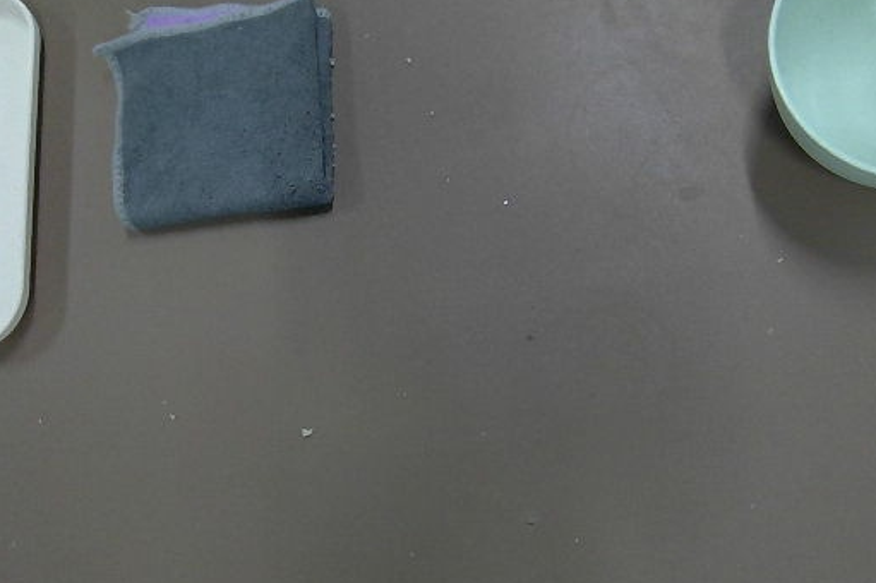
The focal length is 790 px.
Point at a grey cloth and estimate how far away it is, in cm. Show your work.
Pixel: (223, 119)
Edge pixels: (118, 124), (332, 98)
Span in pixels = √((332 − 118)² + (124 − 98)²) = 216 px
True span ≈ 12.6 cm
Depth = focal length × true span / span in pixels = 790 × 12.6 / 216 = 46.1 cm
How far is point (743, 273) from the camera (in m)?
0.404
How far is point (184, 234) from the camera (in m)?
0.449
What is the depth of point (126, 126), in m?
0.453
